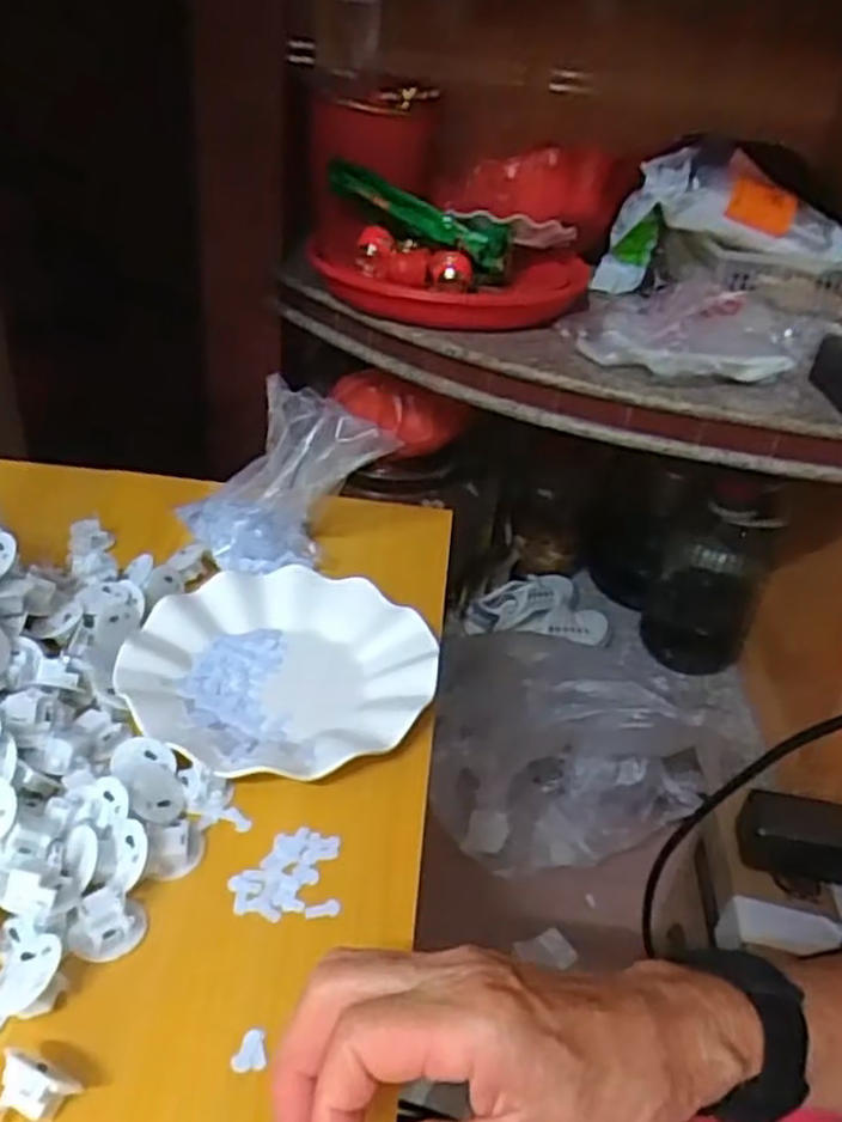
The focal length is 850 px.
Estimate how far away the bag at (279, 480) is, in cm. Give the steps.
Endpoints: (331, 399), (218, 570)
Real size ≈ 15.2 cm
Size in the image = sqrt((331 - 218)^2 + (570 - 399)^2) = 205 px
Distance = focal length * real size / size in the image = 850 * 15.2 / 205 = 63.0 cm
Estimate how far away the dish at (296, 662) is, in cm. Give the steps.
Endpoints: (114, 664), (436, 680)
Real size ≈ 20.0 cm
Size in the image = sqrt((436 - 114)^2 + (680 - 664)^2) = 322 px
Distance = focal length * real size / size in the image = 850 * 20.0 / 322 = 52.8 cm
